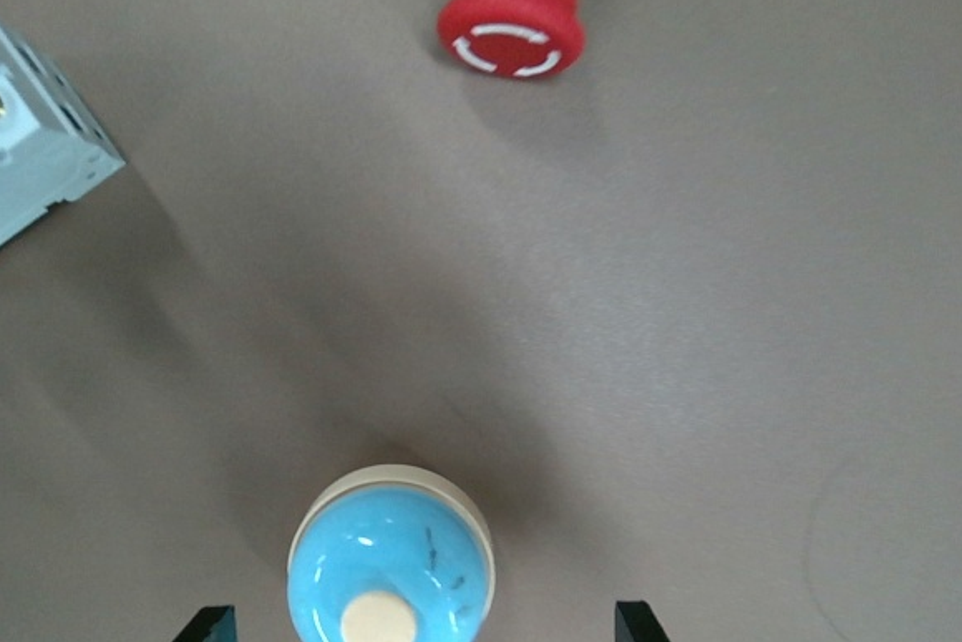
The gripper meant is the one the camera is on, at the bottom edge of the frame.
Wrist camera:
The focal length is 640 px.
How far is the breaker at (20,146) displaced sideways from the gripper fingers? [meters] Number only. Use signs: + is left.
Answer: 0.095
